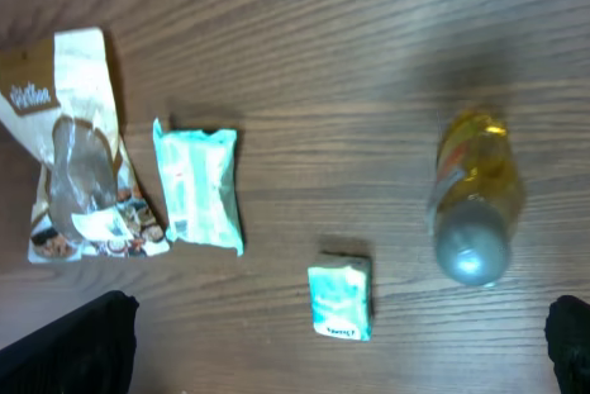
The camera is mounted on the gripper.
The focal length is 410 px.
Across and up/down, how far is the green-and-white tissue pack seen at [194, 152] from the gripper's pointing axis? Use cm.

Left by 14 centimeters, down by 7 centimeters

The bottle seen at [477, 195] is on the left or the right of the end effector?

Right

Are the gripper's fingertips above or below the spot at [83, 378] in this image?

Above

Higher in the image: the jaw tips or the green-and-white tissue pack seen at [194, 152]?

The green-and-white tissue pack seen at [194, 152]

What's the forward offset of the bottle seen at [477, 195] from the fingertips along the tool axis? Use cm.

9 centimeters

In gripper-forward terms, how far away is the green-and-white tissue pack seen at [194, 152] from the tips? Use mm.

251 millimeters

